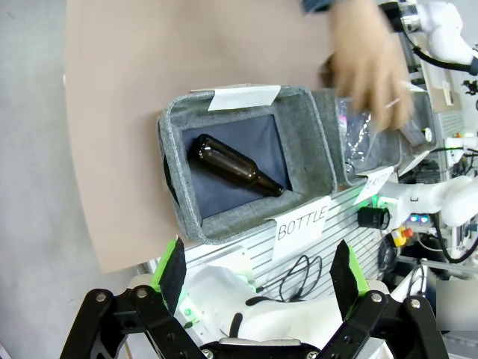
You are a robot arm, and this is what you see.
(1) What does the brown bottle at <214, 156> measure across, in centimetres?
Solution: Around 4.8 centimetres across.
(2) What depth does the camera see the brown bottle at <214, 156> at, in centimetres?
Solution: About 43.1 centimetres from the camera.
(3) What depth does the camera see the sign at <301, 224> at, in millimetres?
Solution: 466 millimetres or so.
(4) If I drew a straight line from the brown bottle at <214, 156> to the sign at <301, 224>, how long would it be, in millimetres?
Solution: ~192 millimetres
